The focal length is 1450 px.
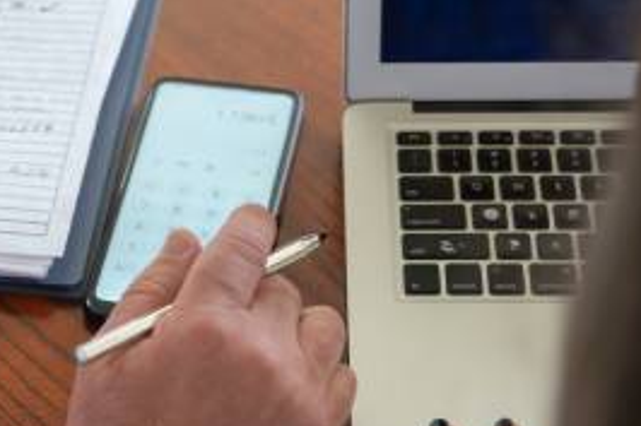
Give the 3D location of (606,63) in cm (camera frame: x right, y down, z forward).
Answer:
(15, -8, 77)

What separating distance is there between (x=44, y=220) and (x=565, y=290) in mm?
266

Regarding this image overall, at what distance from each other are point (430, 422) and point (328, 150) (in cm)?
19

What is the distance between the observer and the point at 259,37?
86 cm

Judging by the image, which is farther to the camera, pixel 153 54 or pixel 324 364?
pixel 153 54

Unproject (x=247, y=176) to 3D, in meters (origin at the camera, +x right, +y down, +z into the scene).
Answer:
(-0.04, -0.02, 0.78)

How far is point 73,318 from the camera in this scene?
0.73 meters

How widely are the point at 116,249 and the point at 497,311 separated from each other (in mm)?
194

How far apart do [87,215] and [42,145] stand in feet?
0.18

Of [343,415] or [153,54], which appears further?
[153,54]

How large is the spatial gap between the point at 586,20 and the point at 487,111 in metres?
0.07

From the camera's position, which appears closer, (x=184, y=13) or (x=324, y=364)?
(x=324, y=364)

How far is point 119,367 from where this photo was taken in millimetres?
663

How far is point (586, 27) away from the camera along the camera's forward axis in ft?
2.47

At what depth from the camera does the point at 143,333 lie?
2.23ft

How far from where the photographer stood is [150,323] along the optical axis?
68cm

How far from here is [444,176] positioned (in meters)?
0.76

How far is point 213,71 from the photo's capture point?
2.75 feet

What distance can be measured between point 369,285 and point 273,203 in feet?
0.24

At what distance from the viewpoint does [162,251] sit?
0.71 metres

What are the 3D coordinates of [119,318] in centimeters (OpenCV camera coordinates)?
(-10, 5, 69)
